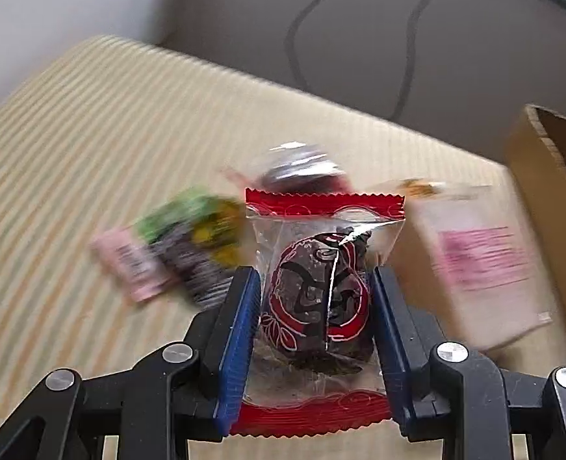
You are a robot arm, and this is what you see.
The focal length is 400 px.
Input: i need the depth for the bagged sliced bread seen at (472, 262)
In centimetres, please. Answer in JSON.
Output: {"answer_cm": 21.3}
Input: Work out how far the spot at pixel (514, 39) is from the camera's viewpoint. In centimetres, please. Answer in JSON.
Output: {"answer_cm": 53.1}
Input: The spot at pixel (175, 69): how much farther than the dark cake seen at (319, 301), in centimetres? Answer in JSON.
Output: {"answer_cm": 21.2}
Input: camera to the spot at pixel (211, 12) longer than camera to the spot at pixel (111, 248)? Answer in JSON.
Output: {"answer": true}
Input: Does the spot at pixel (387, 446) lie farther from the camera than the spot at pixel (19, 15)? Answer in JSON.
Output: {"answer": false}
